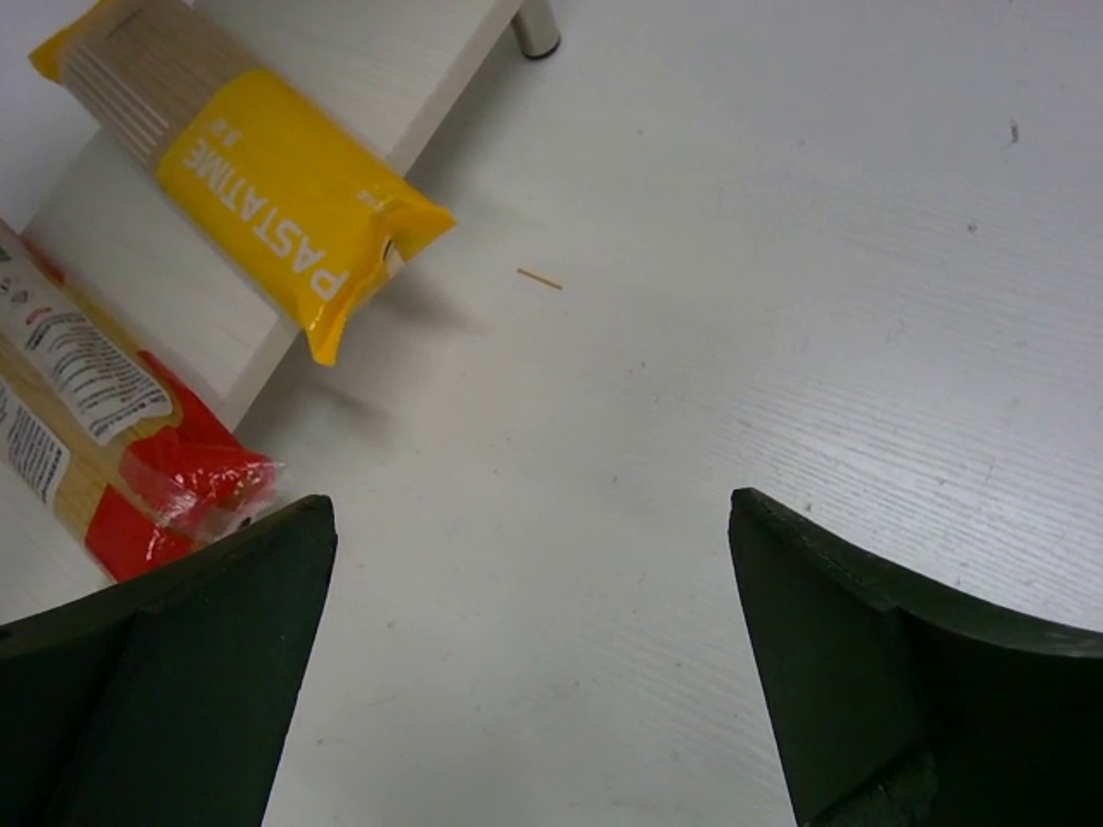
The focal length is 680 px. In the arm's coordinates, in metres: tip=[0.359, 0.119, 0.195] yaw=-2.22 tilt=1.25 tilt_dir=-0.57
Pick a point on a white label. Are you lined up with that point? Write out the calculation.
White label: at (93, 378)
Going straight down, the gripper lands at: (643, 593)
Gap right in the picture ≈ -0.218 m
Gap up in the picture ≈ 0.087 m
Picture right, in the arm's axes = (cos(yaw), sin(yaw)) = (cos(-2.22), sin(-2.22)) = (-0.605, -0.797)
Picture up, in the arm's axes = (-sin(yaw), cos(yaw)) = (0.797, -0.605)
Move = gap right × picture right + gap up × picture up = -0.218 × (-0.605, -0.797) + 0.087 × (0.797, -0.605) = (0.201, 0.121) m
Target = tip + move = (0.359, 0.119) + (0.201, 0.121) = (0.560, 0.240) m
Distance to move = √(0.201² + 0.121²) = 0.235 m
Lined up (within 0.02 m)? 0.235 ≥ 0.02, so no
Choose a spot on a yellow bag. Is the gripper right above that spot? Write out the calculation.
Yellow bag: at (304, 207)
Going straight down, the gripper lands at: (643, 593)
Gap right in the picture ≈ -0.120 m
Gap up in the picture ≈ 0.154 m
Picture right, in the arm's axes = (cos(yaw), sin(yaw)) = (cos(-2.22), sin(-2.22)) = (-0.605, -0.797)
Picture up, in the arm's axes = (-sin(yaw), cos(yaw)) = (0.797, -0.605)
Move = gap right × picture right + gap up × picture up = -0.120 × (-0.605, -0.797) + 0.154 × (0.797, -0.605) = (0.195, 0.002) m
Target = tip + move = (0.359, 0.119) + (0.195, 0.002) = (0.554, 0.121) m
Distance to move = √(0.195² + 0.002²) = 0.195 m
Lined up (within 0.02 m)? 0.195 ≥ 0.02, so no
